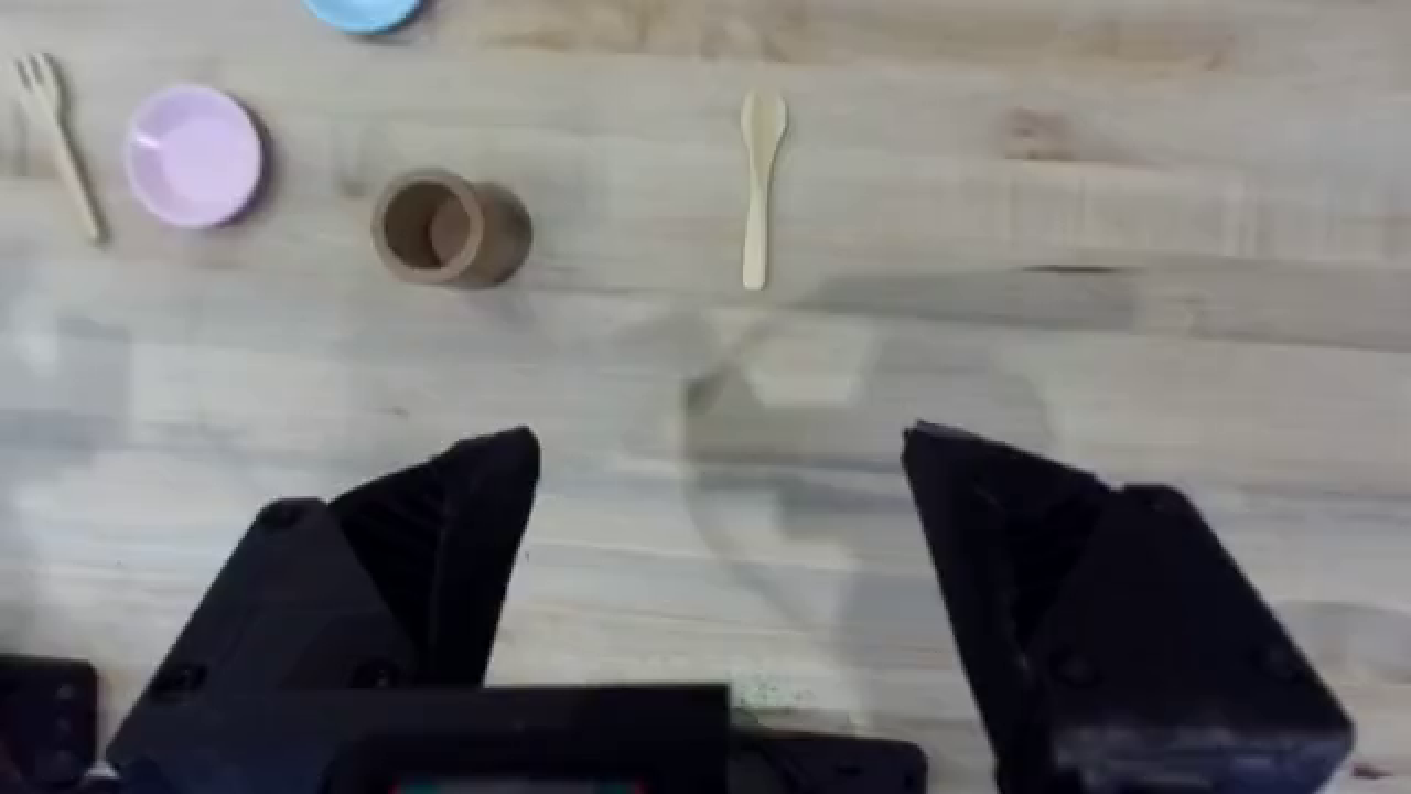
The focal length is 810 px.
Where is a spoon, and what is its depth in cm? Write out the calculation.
Position in the image: (761, 186)
Edge pixels: (765, 91), (765, 290)
Size in pixels = 290 - 91 = 199 px
Real size ≈ 10.9 cm
Depth = focal length × real size / size in pixels = 810 × 10.9 / 199 = 44.4 cm
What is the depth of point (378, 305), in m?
0.46
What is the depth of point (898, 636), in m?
0.46
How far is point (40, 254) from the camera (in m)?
0.47
